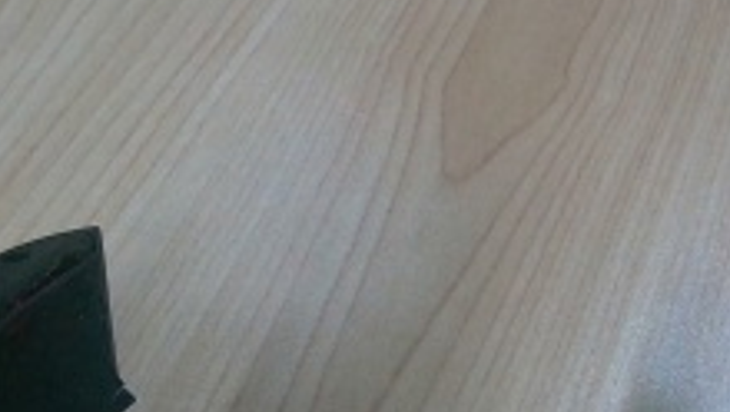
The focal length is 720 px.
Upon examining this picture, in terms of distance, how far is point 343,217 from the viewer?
0.132 metres

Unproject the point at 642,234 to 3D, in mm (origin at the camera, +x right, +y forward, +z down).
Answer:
(49, 127, 5)

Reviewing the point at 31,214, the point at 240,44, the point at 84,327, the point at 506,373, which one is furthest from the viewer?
the point at 240,44

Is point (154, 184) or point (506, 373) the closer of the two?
point (506, 373)

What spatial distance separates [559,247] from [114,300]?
0.257 ft

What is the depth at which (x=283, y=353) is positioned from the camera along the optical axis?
118mm

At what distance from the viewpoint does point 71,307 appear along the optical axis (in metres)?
0.080

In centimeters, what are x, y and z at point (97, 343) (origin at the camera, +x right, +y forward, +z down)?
(-3.2, 8.5, 1.6)

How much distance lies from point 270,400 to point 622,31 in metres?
0.105

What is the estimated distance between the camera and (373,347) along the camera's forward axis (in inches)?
4.64

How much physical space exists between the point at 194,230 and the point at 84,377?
52mm

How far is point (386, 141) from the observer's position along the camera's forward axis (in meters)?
0.141

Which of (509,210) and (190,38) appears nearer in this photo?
(509,210)

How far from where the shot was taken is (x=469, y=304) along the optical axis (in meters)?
0.121

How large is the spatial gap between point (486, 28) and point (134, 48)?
76 mm

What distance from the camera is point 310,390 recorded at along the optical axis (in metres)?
0.115

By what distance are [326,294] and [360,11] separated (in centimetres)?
6.9

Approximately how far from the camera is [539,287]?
122 mm

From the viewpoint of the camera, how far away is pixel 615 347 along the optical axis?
0.379 ft

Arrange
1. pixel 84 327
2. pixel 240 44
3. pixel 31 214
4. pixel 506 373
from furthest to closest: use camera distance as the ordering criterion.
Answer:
pixel 240 44, pixel 31 214, pixel 506 373, pixel 84 327

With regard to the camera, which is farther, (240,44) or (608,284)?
(240,44)

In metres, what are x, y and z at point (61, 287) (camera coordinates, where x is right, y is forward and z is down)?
(-0.033, 0.079, 0.009)

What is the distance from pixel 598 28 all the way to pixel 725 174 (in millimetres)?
42
